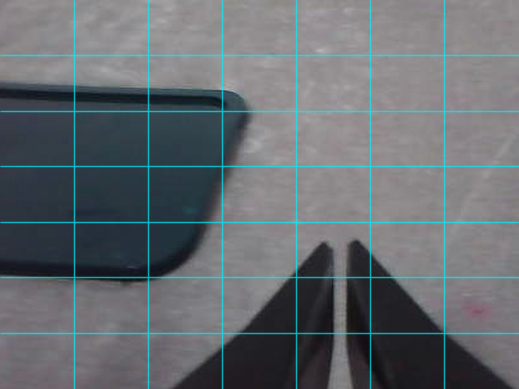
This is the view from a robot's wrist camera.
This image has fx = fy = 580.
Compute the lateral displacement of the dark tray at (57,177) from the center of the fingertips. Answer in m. Estimate: 0.159 m to the left.
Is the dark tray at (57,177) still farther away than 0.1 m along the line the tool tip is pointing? yes
